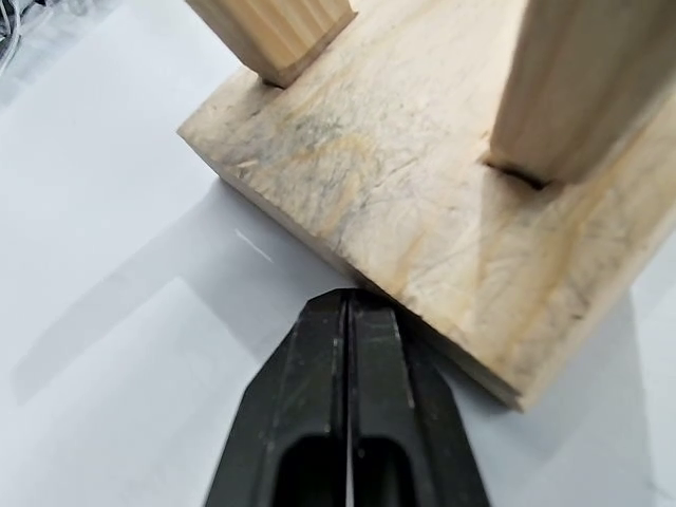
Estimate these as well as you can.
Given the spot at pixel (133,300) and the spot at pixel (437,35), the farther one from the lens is the spot at pixel (133,300).
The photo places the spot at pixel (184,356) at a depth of 107 millimetres.
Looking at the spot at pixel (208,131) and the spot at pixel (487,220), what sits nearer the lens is the spot at pixel (487,220).
